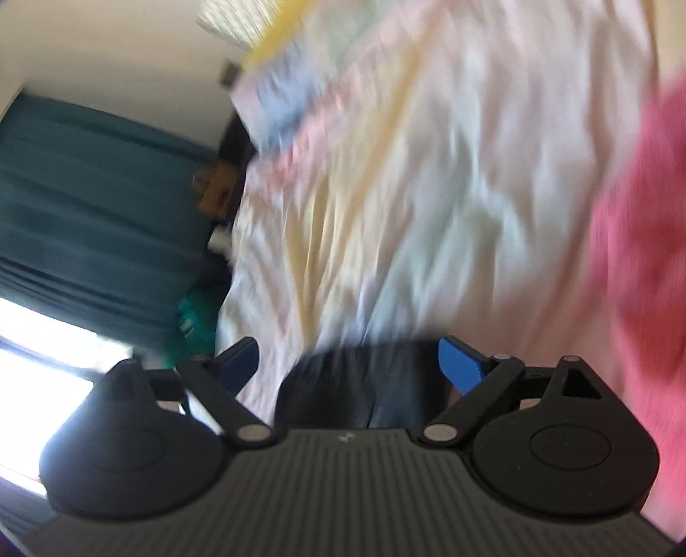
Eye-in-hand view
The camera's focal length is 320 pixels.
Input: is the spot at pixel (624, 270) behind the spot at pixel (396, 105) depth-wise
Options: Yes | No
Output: No
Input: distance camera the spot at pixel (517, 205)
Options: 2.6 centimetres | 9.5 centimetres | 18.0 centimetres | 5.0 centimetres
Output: 18.0 centimetres
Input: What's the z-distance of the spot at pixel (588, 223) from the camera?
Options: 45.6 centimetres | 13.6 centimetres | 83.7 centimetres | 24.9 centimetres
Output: 13.6 centimetres
